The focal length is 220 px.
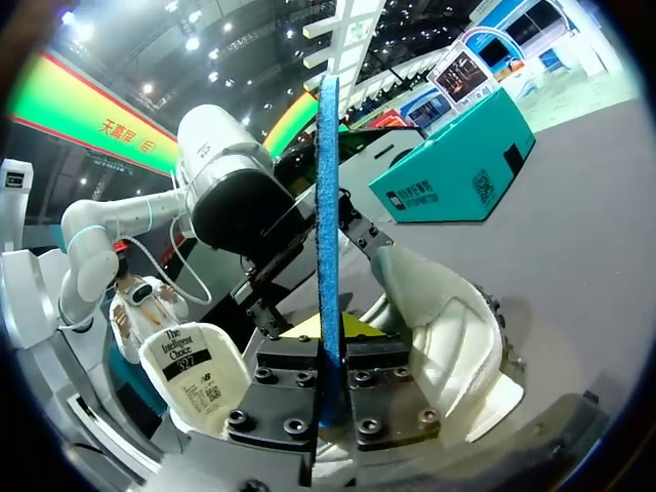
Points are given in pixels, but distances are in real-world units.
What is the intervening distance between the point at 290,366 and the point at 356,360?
25 millimetres

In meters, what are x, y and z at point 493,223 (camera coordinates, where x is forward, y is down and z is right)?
(0.242, -0.017, 0.224)

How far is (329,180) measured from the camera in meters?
0.077

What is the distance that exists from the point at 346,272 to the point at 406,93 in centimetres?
838.5

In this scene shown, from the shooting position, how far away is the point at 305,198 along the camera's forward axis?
170 millimetres

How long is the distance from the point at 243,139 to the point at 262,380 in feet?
0.714

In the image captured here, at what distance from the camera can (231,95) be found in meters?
4.915

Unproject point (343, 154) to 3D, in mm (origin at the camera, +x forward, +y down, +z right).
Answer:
(2558, -1013, 136)

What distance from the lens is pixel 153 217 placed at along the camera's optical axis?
0.429 meters

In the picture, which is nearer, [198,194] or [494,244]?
[198,194]

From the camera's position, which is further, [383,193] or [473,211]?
[383,193]

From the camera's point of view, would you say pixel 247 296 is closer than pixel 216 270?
Yes

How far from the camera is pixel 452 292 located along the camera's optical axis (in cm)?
9.1

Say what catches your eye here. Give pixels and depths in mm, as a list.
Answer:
- insole [328,205]: 78 mm

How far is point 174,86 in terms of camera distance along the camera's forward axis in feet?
11.208

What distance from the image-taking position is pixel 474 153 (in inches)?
10.20

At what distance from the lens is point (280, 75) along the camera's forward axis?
533.6 cm

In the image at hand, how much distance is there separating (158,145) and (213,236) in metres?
6.568
